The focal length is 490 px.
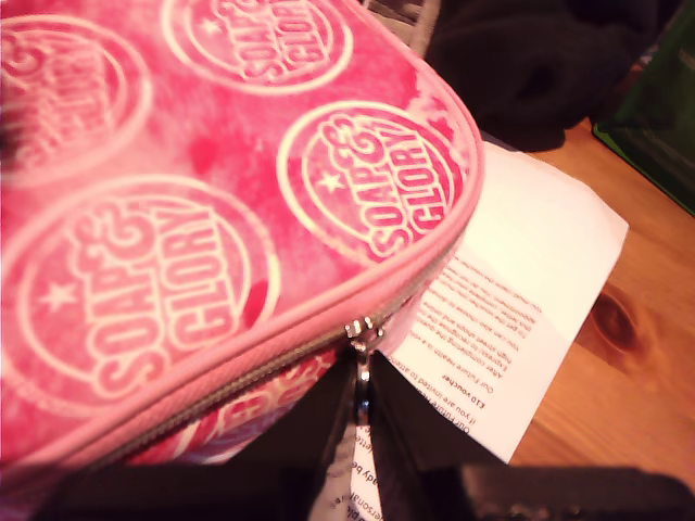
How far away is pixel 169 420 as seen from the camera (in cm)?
9.4

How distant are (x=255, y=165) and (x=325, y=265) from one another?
0.03 m

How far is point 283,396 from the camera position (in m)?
0.11

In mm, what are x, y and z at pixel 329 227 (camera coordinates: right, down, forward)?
(-6, -8, 116)

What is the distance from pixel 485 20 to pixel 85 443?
274mm

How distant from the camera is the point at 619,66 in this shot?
0.832 feet

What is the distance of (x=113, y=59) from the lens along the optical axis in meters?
0.13

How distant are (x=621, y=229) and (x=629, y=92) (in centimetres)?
8.8

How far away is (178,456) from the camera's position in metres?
0.10

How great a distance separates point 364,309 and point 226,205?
0.130 feet

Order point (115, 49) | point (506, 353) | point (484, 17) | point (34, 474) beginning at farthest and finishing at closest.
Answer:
point (484, 17)
point (506, 353)
point (115, 49)
point (34, 474)

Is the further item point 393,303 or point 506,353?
point 506,353

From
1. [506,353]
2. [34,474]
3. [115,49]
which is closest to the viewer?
[34,474]

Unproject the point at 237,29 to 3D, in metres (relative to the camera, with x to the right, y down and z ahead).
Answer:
(-0.034, -0.069, 0.145)

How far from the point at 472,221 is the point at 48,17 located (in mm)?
198

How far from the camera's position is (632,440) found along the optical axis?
0.20 m

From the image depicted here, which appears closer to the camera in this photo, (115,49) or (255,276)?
(255,276)

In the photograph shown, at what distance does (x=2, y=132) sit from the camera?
0.11 meters

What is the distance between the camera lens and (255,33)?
14.6 centimetres

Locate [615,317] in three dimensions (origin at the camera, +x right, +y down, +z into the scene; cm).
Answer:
(12.7, 2.6, 24.0)

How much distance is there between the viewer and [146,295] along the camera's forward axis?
0.10 metres

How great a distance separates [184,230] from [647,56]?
291 mm
